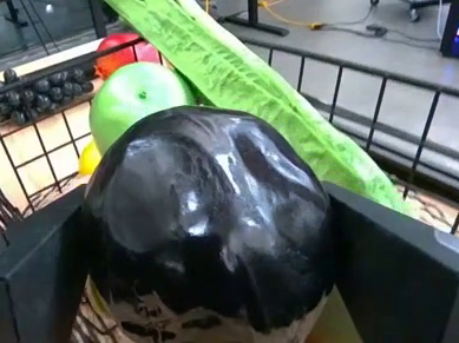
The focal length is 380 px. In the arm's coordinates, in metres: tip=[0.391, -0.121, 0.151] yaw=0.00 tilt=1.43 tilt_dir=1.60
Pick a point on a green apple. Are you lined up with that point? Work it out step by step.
Green apple: at (144, 90)
Spot straight below the gripper: (210, 196)
Offset right in the picture ≈ -0.033 m
Offset up in the picture ≈ 0.137 m
Picture right, in the arm's axes = (cos(yaw), sin(yaw)) = (cos(0.00), sin(0.00)) = (1.000, 0.000)
Picture up, in the arm's axes = (-sin(yaw), cos(yaw)) = (0.000, 1.000)
Move = offset right × picture right + offset up × picture up = -0.033 × (1.000, 0.000) + 0.137 × (0.000, 1.000) = (-0.033, 0.137) m
New position = tip + move = (0.391, -0.121) + (-0.033, 0.137) = (0.358, 0.016) m
Length of the move = √((-0.033)² + 0.137²) = 0.141 m
Lined up (within 0.02 m)? 0.141 ≥ 0.02, so no
